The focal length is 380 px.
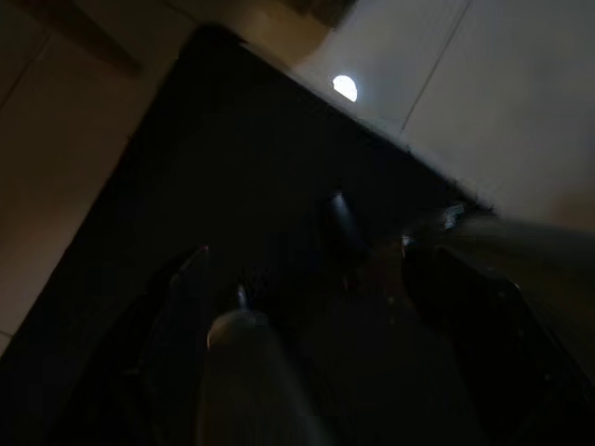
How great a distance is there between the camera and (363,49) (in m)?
0.637

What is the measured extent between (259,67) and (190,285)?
576 millimetres

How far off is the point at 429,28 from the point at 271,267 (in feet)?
1.641

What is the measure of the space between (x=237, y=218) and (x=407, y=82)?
1.238 ft

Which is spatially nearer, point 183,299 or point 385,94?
point 183,299

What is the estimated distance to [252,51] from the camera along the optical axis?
59.7cm

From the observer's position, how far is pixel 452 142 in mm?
683

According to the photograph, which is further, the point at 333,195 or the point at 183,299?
the point at 333,195

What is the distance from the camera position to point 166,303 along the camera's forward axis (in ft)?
0.245

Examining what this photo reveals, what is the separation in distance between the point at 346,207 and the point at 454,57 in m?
0.343

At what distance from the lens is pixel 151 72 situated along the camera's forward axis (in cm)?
57.9

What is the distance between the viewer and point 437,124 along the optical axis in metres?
0.676

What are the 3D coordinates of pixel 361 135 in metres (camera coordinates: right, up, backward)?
(0.097, 0.148, -0.642)

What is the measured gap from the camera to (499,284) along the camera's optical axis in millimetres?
80

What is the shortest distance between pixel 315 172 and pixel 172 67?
0.911 ft

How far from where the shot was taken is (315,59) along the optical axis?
0.618 meters

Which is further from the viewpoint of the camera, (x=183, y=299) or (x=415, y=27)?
(x=415, y=27)

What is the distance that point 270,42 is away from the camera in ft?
1.975

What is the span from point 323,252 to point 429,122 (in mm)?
302

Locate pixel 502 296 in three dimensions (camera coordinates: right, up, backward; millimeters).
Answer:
(41, -15, -77)

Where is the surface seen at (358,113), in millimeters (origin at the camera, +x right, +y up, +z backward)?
(92, 183, -638)
